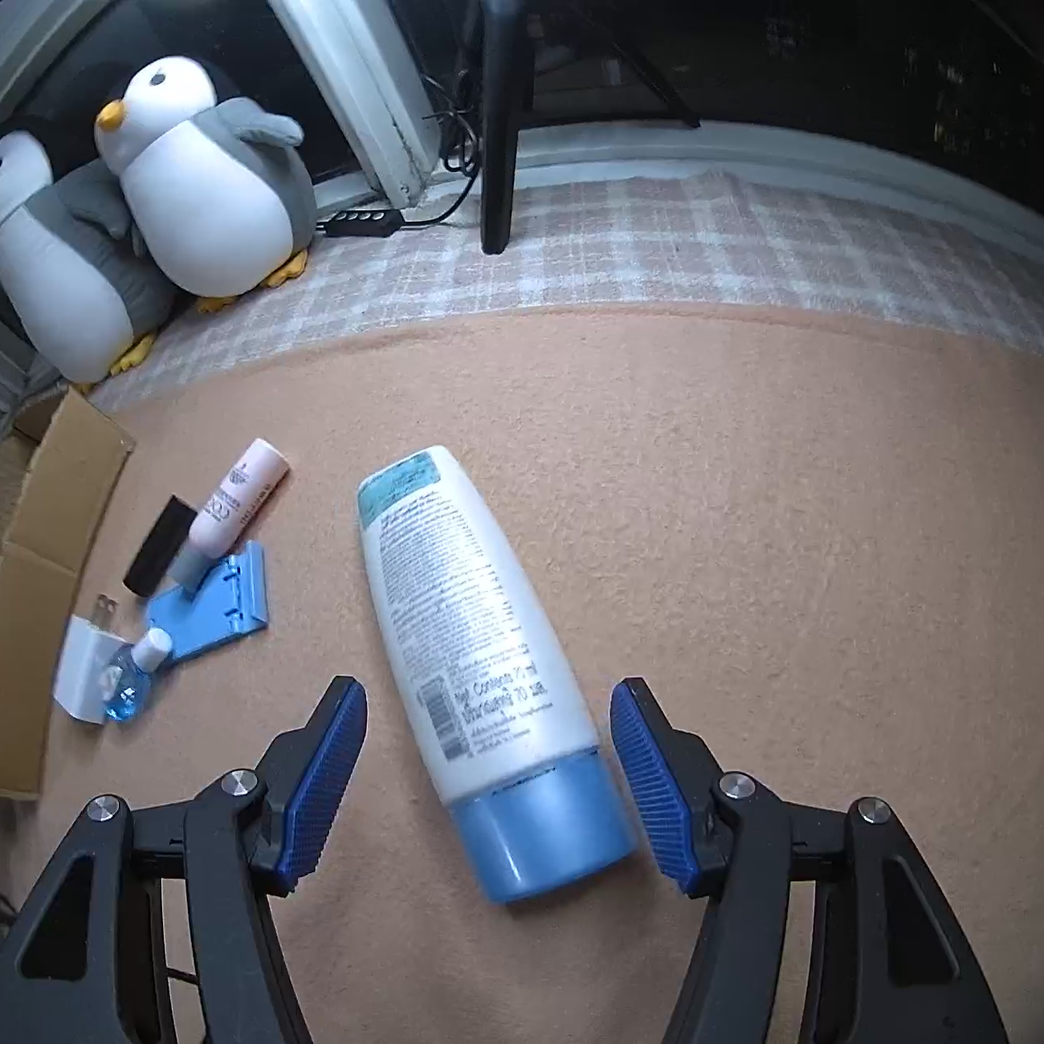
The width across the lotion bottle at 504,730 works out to 4.5 centimeters.
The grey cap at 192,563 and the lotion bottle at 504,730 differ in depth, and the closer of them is the lotion bottle.
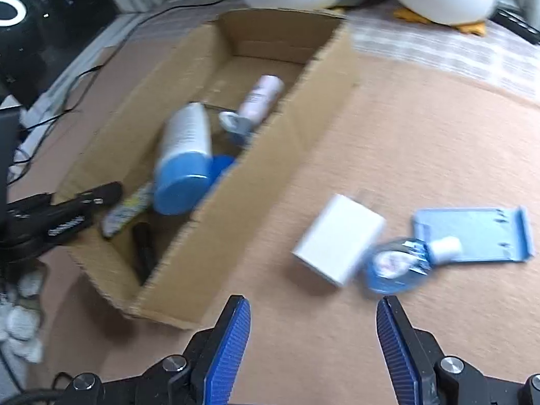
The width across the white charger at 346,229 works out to 3.6 centimeters.
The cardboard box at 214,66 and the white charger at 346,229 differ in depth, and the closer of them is the white charger.
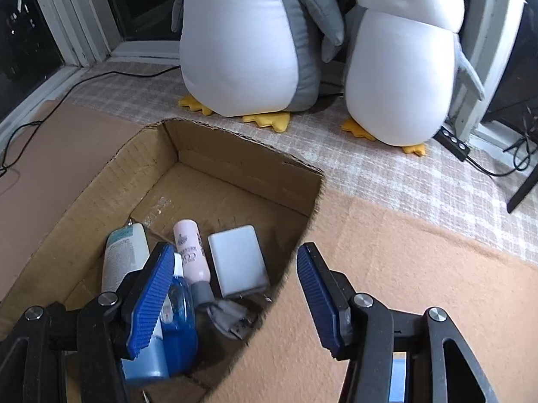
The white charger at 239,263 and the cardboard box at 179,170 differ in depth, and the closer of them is the white charger.
